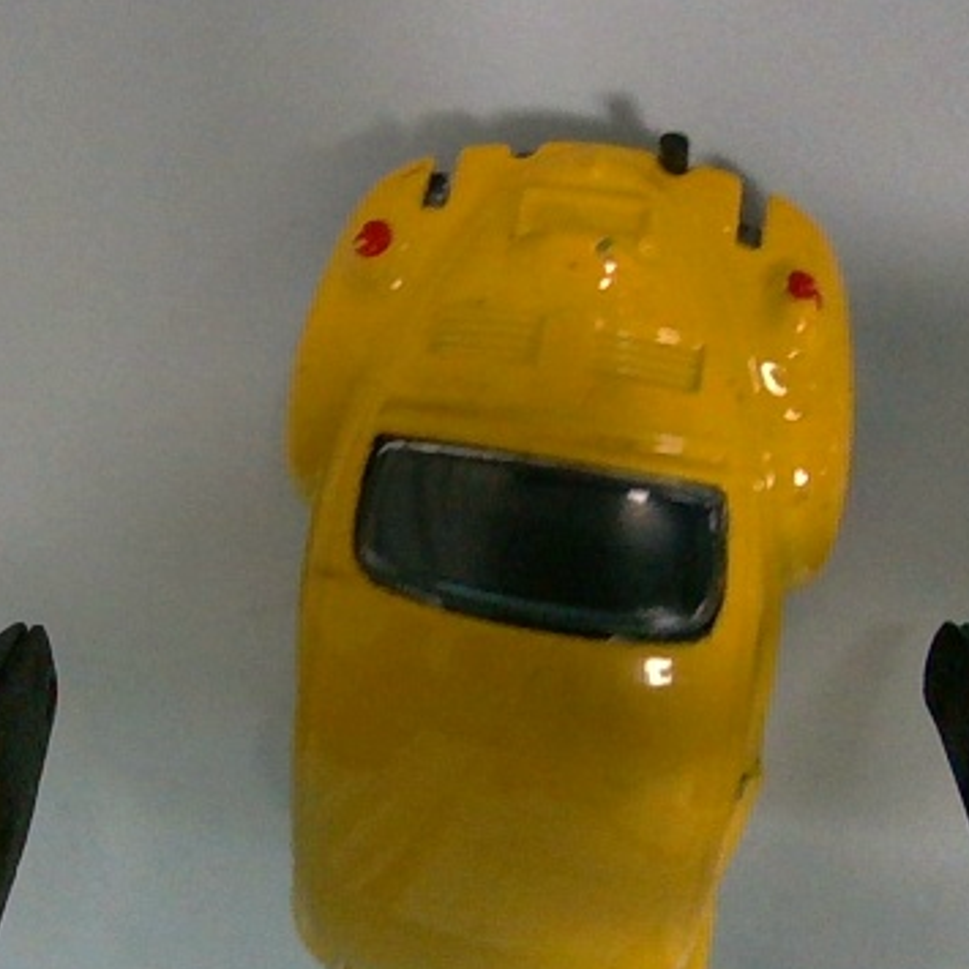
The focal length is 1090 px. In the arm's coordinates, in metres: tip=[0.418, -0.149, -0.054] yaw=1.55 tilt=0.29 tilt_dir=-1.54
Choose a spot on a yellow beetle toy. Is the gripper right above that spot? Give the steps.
Yellow beetle toy: at (555, 607)
Where the gripper would land: (471, 632)
Gap right in the picture ≈ 0.009 m
Gap up in the picture ≈ 0.018 m
Picture right, in the arm's axes = (cos(yaw), sin(yaw)) = (cos(1.55), sin(1.55)) = (0.021, 1.000)
Picture up, in the arm's axes = (-sin(yaw), cos(yaw)) = (-1.000, 0.021)
Move = gap right · picture right + gap up · picture up = 0.009 · (0.021, 1.000) + 0.018 · (-1.000, 0.021) = (-0.018, 0.009) m
New position = tip + move = (0.418, -0.149) + (-0.018, 0.009) = (0.400, -0.140) m
Distance to move = √((-0.018)² + 0.009²) = 0.02012 m
Lined up (within 0.02 m)? 0.02012 ≥ 0.02, so no
